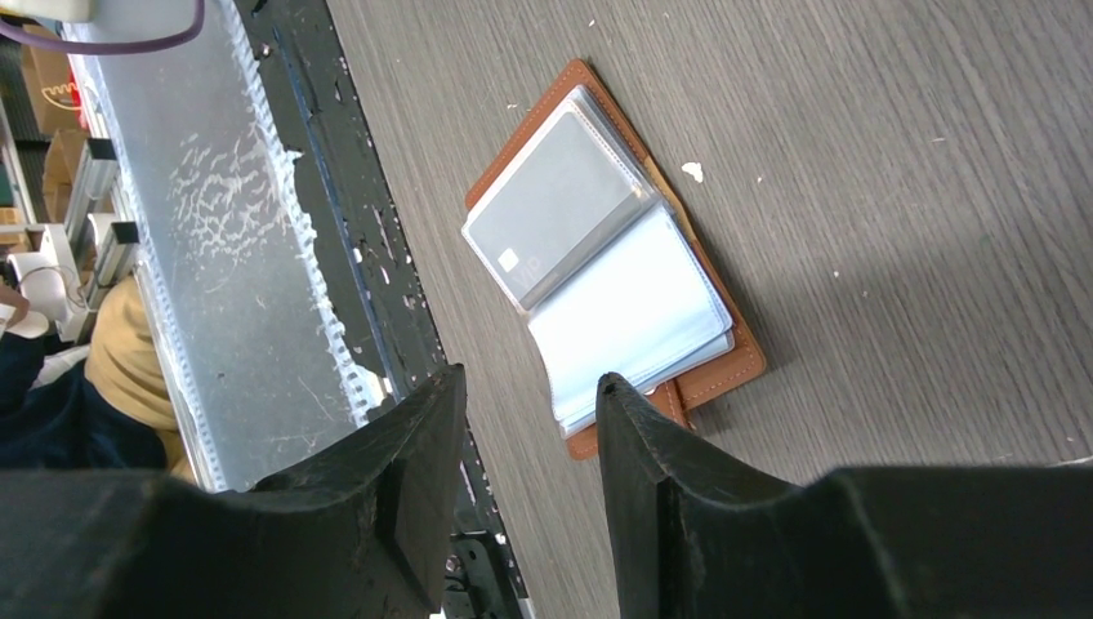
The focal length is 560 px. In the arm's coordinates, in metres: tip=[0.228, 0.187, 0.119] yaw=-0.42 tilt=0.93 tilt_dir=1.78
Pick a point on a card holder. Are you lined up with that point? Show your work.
Card holder: at (704, 383)
Spot straight below the gripper: (673, 331)
Error right in the image: about 0.013 m
Error up in the image: about -0.019 m
Image right, in the arm's axes = (cos(yaw), sin(yaw)) = (cos(-0.42), sin(-0.42)) = (0.913, -0.408)
Image up, in the arm's axes = (-sin(yaw), cos(yaw)) = (0.408, 0.913)
Move = error right * image right + error up * image up = 0.013 * (0.913, -0.408) + (-0.019) * (0.408, 0.913) = (0.004, -0.023) m
Target = tip + move = (0.228, 0.187) + (0.004, -0.023) = (0.232, 0.164) m
Distance to move = sqrt(0.004^2 + (-0.023)^2) = 0.023 m
Lined up (within 0.02 m)? 0.023 >= 0.02, so no
